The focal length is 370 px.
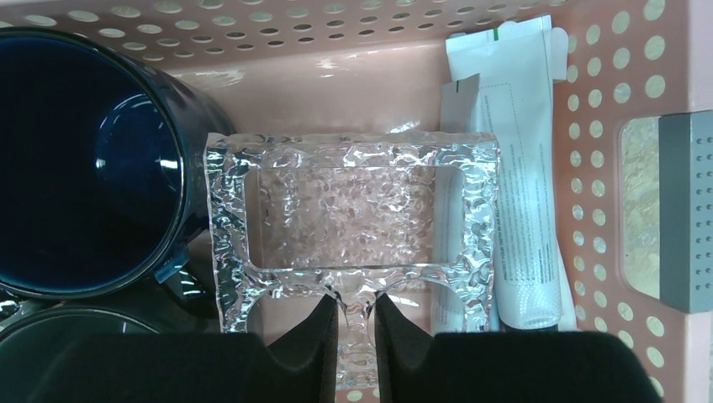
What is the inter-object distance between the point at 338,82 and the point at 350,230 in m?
0.105

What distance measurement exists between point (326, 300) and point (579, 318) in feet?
0.542

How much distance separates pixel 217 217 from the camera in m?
0.119

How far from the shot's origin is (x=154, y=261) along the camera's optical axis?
125 mm

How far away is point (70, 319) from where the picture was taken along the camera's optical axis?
0.406 feet

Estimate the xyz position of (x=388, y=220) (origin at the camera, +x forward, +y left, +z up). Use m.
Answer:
(0.129, -0.009, -0.005)

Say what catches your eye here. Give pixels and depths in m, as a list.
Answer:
- dark blue mug (85, 159): 0.183 m

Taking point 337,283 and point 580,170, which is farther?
point 580,170

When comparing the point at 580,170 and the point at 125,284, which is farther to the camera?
the point at 580,170

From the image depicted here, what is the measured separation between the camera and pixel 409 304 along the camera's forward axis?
0.217 m

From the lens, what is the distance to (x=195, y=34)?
0.507 feet

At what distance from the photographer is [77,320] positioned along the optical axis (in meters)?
0.124

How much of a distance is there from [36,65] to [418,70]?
0.165 m

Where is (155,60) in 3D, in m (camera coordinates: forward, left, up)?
(0.177, 0.102, 0.072)

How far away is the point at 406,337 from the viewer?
88 mm

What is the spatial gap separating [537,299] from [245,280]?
0.145 meters

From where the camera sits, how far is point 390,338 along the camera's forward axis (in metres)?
0.087

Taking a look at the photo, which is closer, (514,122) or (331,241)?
(331,241)
